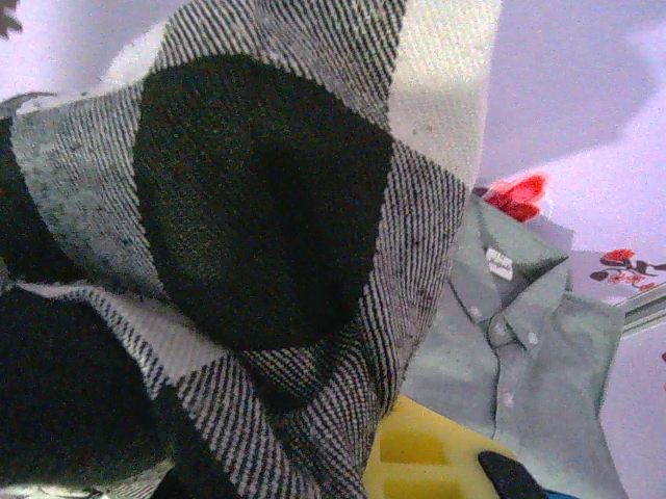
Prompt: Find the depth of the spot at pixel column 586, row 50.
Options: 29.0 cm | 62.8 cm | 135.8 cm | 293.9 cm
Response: 29.0 cm

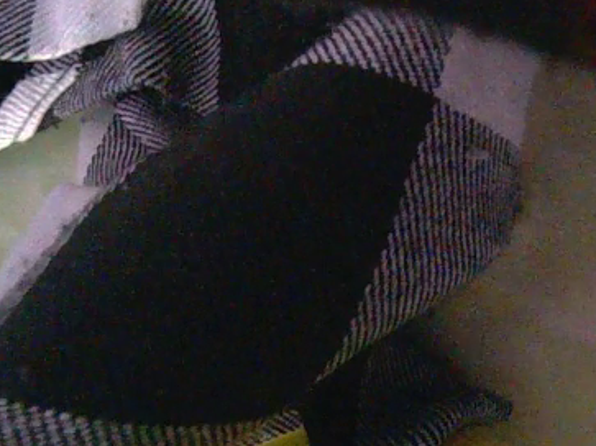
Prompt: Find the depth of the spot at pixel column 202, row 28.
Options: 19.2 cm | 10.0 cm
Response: 10.0 cm

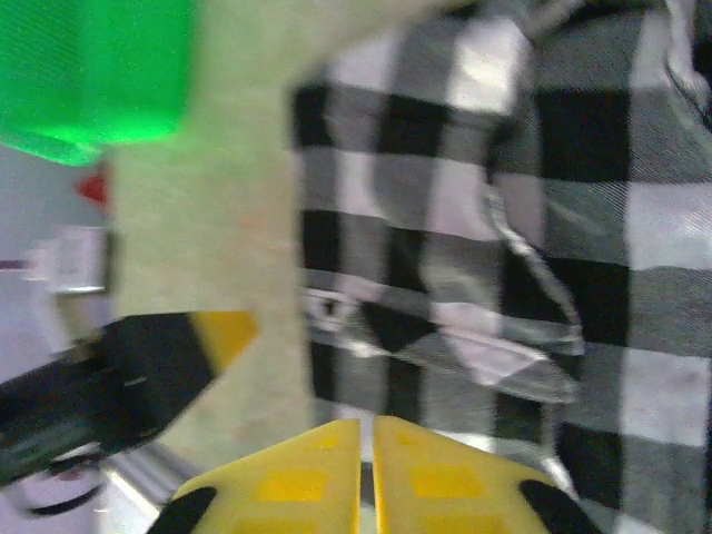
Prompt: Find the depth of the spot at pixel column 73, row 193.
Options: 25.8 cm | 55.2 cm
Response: 55.2 cm

